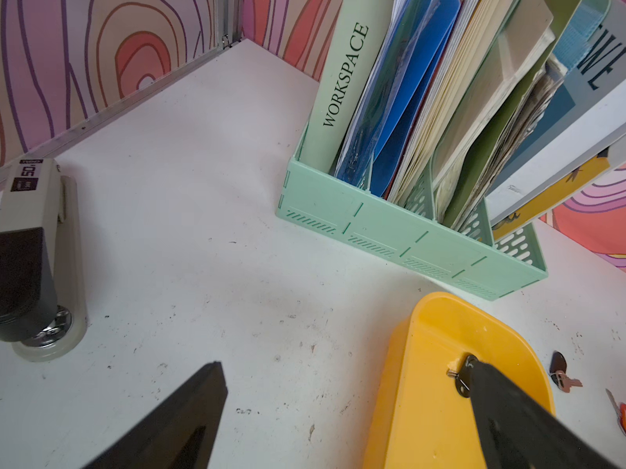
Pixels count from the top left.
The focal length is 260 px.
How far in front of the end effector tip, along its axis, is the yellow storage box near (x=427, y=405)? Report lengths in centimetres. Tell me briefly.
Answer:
Around 10.3 cm forward.
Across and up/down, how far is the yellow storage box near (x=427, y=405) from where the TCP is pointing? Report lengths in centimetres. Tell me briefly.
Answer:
You'd go 8.4 cm to the right and 18.6 cm down.
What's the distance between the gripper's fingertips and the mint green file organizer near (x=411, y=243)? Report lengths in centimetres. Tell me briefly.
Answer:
About 23.1 cm.
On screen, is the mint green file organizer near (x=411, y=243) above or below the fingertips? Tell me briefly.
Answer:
The mint green file organizer near (x=411, y=243) appears above the fingertips in the shot.
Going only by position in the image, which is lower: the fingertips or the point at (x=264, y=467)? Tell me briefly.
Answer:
In the image, the point at (x=264, y=467) appears lower than the fingertips.
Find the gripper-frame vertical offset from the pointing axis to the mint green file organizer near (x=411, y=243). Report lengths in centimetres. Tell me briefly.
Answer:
Move the gripper 6.4 cm down.
